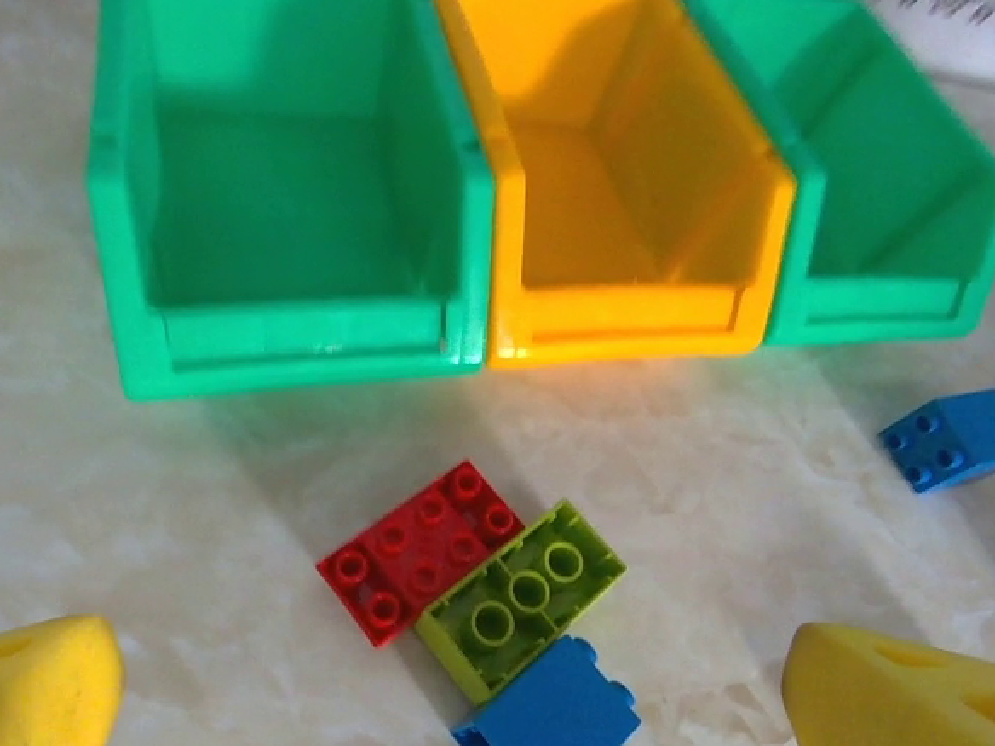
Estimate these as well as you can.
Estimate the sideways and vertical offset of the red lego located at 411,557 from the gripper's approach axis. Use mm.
left 13 mm, then down 62 mm
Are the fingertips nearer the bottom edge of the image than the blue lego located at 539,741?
no
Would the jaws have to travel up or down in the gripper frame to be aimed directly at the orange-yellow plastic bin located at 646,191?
up
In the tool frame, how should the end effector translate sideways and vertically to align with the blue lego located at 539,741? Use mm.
right 24 mm, then down 88 mm
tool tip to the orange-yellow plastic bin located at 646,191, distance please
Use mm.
approximately 274 mm
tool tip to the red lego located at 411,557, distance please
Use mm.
approximately 119 mm
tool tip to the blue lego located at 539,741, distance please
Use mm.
approximately 105 mm
